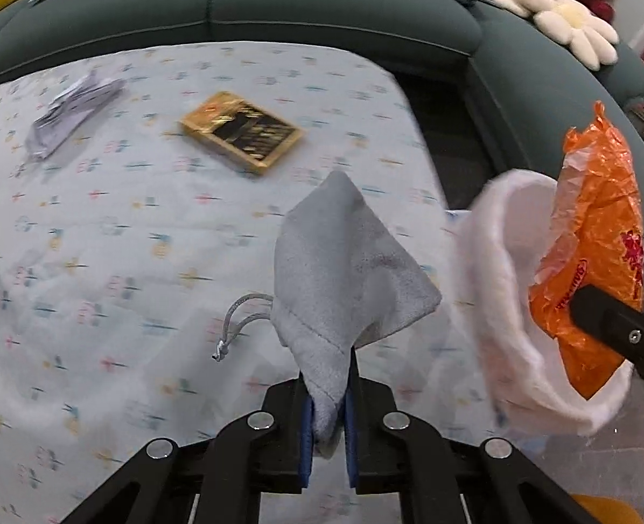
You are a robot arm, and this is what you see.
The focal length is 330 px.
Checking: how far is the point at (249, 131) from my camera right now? I'd estimate 25.3cm.
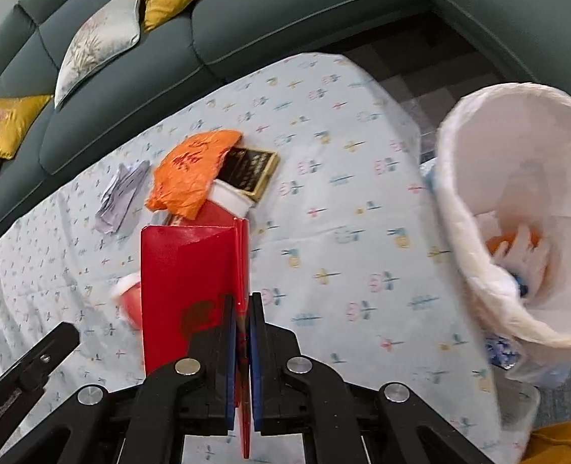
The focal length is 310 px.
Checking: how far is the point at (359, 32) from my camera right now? I'd estimate 76.8cm.
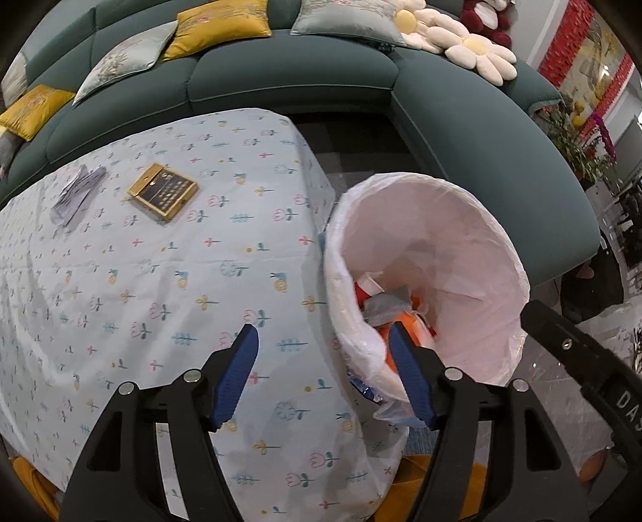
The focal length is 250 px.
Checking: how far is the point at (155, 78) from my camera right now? I'd estimate 50.5cm.
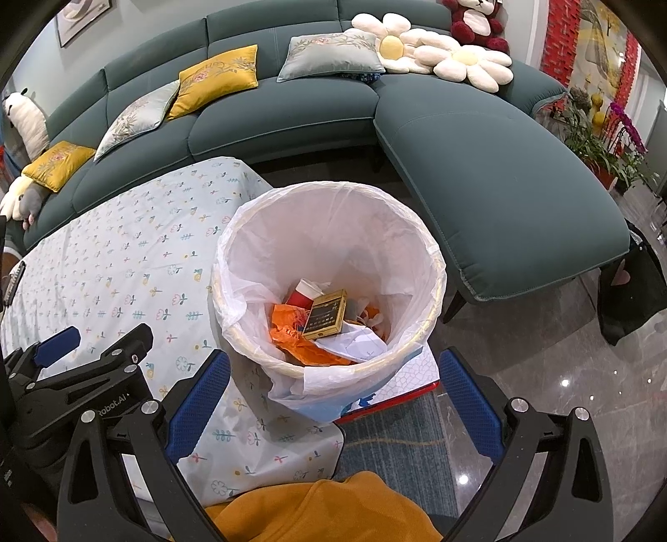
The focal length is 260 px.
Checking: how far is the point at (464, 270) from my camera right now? I'd estimate 43.6cm.
